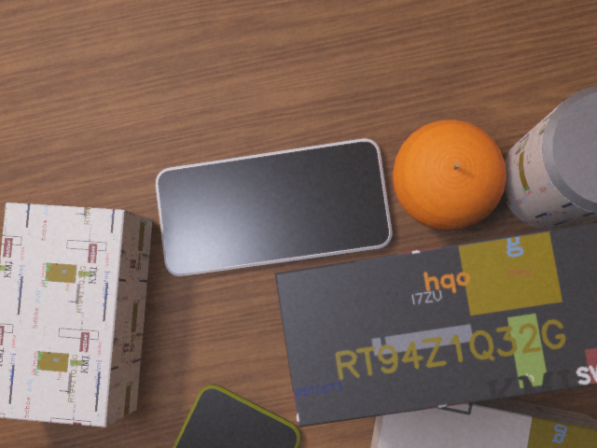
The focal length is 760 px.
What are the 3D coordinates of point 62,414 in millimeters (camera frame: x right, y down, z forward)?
(-139, 112, 449)

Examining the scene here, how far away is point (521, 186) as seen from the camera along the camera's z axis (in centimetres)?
44.5

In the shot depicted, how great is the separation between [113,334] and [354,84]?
22.8cm

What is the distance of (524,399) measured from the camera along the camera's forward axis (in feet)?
1.621

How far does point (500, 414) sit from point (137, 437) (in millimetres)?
238

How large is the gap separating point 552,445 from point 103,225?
286 mm

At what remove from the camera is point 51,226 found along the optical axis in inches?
18.06

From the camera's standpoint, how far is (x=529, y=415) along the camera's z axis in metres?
0.426

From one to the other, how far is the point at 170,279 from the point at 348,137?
0.154 m

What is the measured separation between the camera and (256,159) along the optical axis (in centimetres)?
51.1

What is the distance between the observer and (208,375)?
1.674 feet

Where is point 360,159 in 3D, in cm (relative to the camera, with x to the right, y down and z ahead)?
(4.1, -4.3, 50.6)

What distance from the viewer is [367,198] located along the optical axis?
504 mm

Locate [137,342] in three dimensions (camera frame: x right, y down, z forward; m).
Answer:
(-0.106, 0.078, 0.503)

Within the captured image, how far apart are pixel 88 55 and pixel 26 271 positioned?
0.545 ft

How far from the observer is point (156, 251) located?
520mm

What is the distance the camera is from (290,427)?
1.626ft

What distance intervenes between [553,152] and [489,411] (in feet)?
0.484
